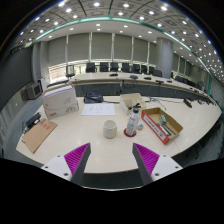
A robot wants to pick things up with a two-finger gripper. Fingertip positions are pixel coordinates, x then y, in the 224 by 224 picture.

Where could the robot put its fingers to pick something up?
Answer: [[129, 112], [141, 114]]

